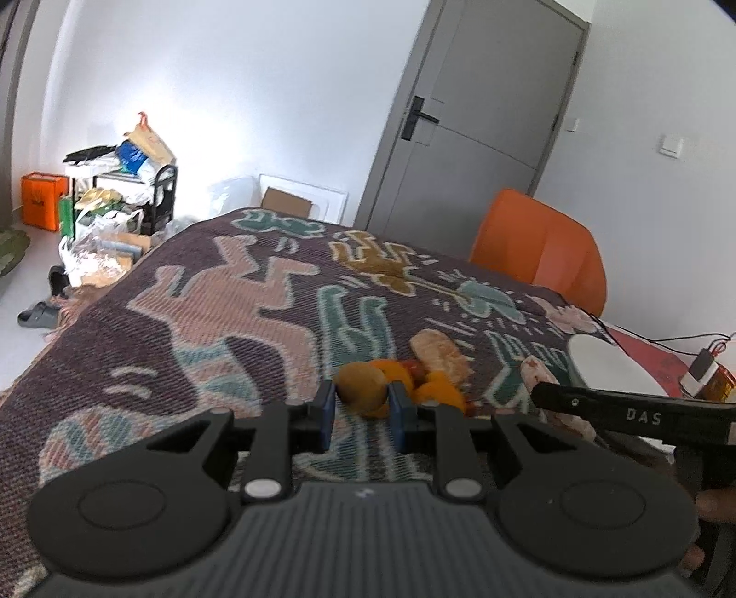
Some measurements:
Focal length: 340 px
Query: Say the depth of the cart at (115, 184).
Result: 1357 mm.
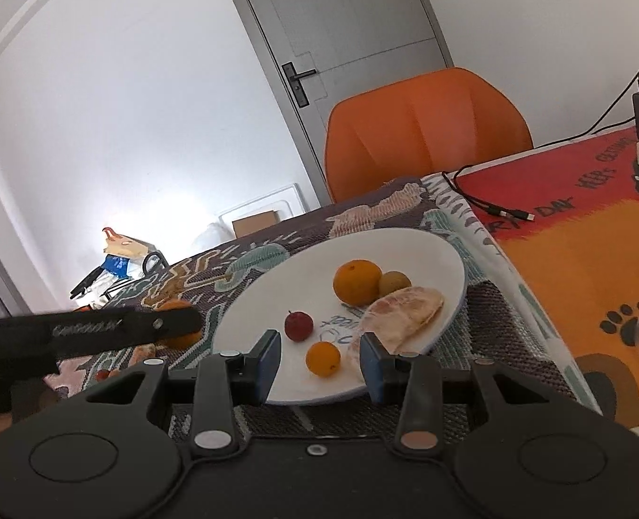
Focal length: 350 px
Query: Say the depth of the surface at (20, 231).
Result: 1981 mm.
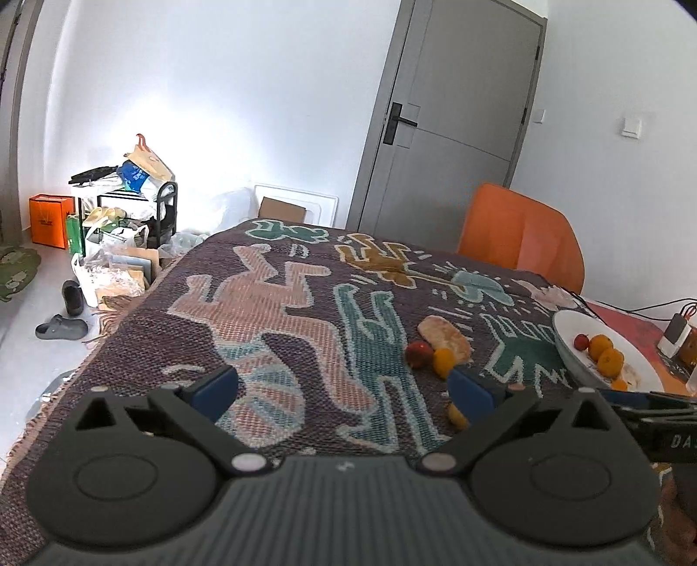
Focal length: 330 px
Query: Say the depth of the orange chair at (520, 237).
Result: 860 mm.
